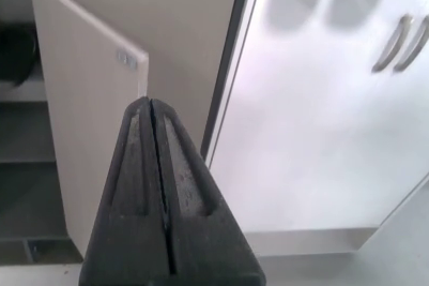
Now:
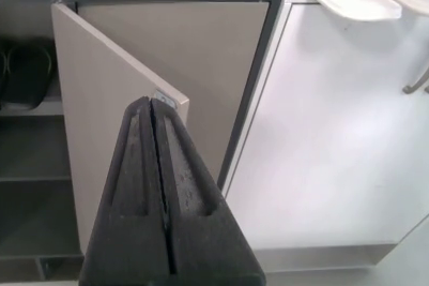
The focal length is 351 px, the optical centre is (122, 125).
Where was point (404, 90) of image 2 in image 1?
[374, 68]
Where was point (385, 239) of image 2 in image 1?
[366, 223]
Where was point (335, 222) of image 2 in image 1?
[315, 204]
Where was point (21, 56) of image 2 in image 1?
[7, 38]
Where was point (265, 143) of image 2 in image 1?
[242, 121]
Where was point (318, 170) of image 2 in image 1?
[295, 150]
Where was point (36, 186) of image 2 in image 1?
[25, 172]
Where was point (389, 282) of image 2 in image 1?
[370, 265]
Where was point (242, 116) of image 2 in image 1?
[218, 93]
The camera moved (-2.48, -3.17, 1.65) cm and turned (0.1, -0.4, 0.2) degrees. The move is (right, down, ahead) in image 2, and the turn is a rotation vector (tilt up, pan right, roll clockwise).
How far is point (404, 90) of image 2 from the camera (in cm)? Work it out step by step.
Same point in image 1: (374, 68)
Lens distortion: too large to triangulate
Depth by eye ~ 45.9 cm
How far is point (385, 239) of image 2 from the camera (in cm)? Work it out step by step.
Same point in image 1: (366, 223)
Lens distortion: too large to triangulate
Depth by eye ~ 76.0 cm
